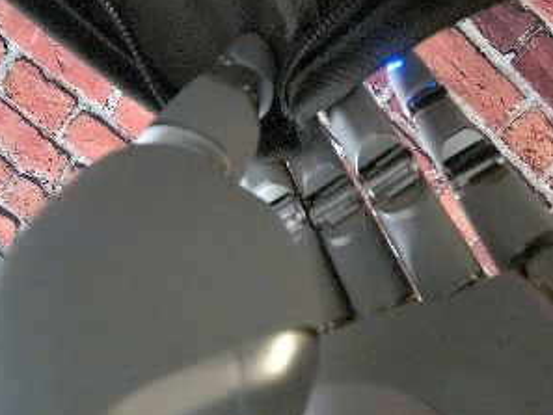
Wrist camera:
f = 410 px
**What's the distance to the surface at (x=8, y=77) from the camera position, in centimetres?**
64.1cm.

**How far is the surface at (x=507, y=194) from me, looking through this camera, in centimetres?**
9.7cm.

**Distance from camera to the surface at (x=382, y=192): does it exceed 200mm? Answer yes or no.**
No.

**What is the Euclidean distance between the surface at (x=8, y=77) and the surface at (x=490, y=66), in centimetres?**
66.7cm.

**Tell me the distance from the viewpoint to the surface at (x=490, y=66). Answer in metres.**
0.518m.

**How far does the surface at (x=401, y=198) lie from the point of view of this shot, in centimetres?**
10.8cm.

